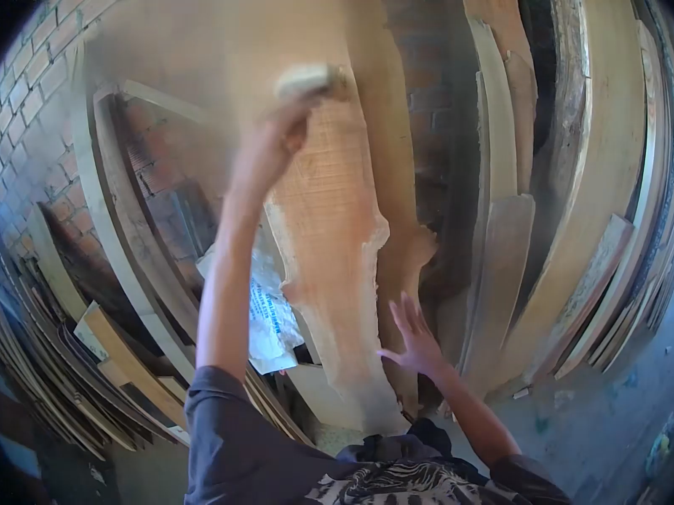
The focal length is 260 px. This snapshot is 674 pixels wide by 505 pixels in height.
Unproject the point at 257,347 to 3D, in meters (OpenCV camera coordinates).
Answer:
(-0.314, 0.368, 0.938)

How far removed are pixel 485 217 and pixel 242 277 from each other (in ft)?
1.726

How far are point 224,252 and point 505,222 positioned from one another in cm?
57.9

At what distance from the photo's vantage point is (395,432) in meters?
1.128

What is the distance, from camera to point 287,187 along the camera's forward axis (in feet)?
1.475

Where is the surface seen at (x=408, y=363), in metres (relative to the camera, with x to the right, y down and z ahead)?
(0.147, 0.231, 0.489)

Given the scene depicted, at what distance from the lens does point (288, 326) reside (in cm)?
89.3

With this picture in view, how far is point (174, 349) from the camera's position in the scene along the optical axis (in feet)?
2.428

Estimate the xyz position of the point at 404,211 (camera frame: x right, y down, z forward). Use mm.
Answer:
(142, -87, 537)

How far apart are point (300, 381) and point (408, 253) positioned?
818mm

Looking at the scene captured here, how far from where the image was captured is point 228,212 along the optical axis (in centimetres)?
29.5

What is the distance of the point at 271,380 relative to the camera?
125.9 centimetres

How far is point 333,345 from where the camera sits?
679 millimetres

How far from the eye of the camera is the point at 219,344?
27.4cm

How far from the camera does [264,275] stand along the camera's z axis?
2.854 feet

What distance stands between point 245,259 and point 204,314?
87 mm

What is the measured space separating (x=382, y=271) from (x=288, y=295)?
21.8 cm

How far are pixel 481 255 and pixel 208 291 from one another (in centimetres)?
59.6
